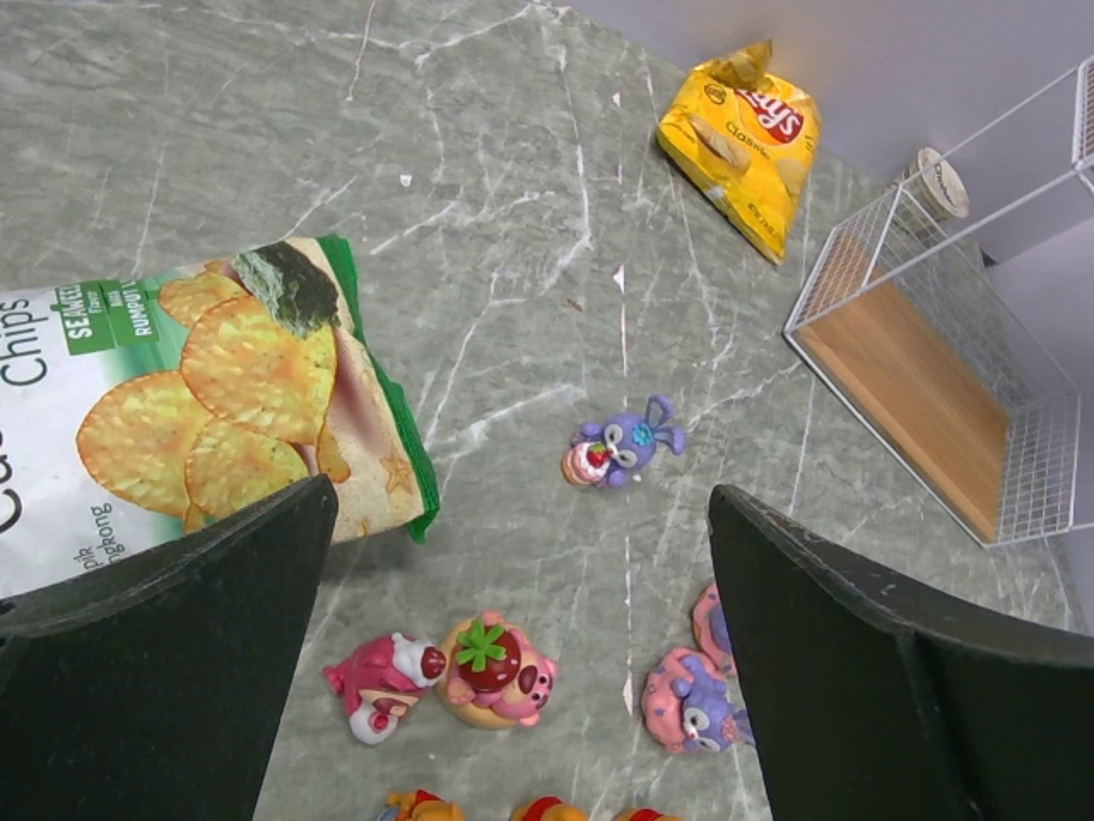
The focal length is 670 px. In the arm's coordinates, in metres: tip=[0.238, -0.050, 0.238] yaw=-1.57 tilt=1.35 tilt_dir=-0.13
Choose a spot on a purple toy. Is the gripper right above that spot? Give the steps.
Purple toy: pixel (609, 452)
Where the gripper would land: (301, 618)
Offset right in the picture ≈ 0.161 m
Offset up in the picture ≈ 0.110 m
Picture right, in the arm's axes = (cos(yaw), sin(yaw)) = (cos(-1.57), sin(-1.57)) = (0.001, -1.000)
Picture up, in the arm's axes = (-sin(yaw), cos(yaw)) = (1.000, 0.001)
Move = offset right * picture right + offset up * picture up = 0.161 * (0.001, -1.000) + 0.110 * (1.000, 0.001) = (0.110, -0.161) m
New position = tip + move = (0.238, -0.050) + (0.110, -0.161) = (0.348, -0.211) m
Length of the move = sqrt(0.110^2 + (-0.161)^2) = 0.195 m
Lined up (within 0.02 m)? 0.195 >= 0.02, so no
